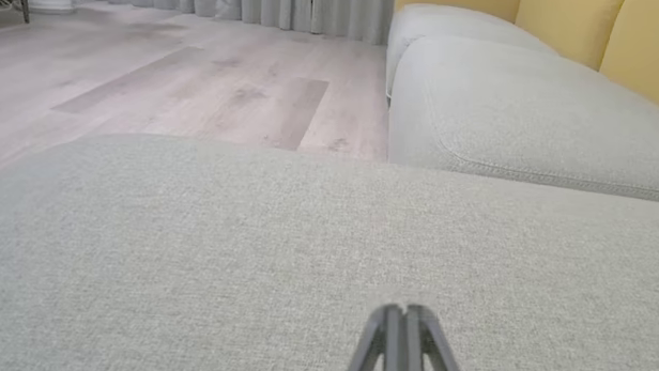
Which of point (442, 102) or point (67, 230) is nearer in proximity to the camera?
point (67, 230)

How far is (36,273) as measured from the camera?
0.900 ft

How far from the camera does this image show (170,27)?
126.63 inches

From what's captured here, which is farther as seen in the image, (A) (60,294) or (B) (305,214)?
(B) (305,214)

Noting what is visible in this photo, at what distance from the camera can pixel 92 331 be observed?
233 millimetres

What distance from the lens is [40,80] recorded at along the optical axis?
6.396 ft

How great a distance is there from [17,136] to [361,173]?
1.317 m

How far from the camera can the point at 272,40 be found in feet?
10.631

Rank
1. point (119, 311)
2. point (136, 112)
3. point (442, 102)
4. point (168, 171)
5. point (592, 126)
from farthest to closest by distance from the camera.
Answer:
point (136, 112), point (442, 102), point (592, 126), point (168, 171), point (119, 311)

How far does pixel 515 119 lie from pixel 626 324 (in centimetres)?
52.7

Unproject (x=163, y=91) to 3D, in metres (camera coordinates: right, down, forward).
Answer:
(-0.572, -0.317, 2.000)

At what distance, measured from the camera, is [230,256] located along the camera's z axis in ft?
0.961

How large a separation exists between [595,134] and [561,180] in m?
0.135

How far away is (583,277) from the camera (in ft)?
0.955

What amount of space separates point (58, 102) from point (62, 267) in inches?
65.20

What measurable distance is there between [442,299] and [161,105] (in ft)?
5.671

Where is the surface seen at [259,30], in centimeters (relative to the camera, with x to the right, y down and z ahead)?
(-41.5, -93.9, 352.9)

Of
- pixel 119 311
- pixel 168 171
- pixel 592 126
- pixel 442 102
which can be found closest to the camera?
pixel 119 311

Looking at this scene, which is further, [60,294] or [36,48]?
[36,48]

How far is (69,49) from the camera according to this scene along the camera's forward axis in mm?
2399

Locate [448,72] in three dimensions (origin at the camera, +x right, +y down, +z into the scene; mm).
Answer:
(235, -220, 1052)

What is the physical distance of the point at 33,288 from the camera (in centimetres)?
26.2

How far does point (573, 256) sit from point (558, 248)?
0.036ft
